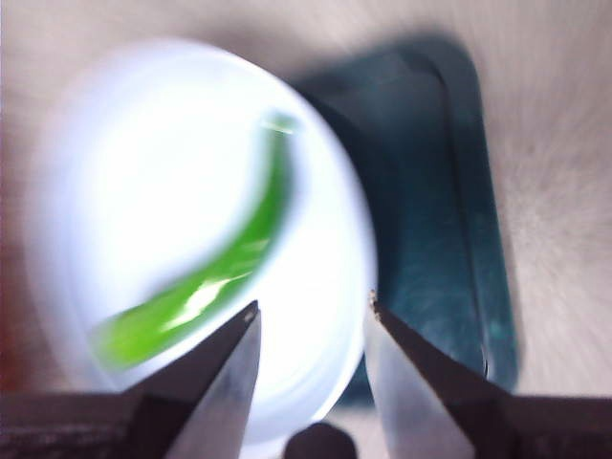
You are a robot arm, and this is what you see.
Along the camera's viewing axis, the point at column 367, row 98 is 19.0 cm out.
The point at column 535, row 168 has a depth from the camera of 16.8 cm.
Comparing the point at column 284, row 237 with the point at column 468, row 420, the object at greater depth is the point at column 284, row 237.
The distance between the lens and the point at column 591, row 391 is 16.7 cm.
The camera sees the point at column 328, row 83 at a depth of 19.6 cm.
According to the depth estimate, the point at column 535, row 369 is 17.5 cm from the camera.
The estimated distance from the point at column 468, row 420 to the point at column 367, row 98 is 15.1 cm.
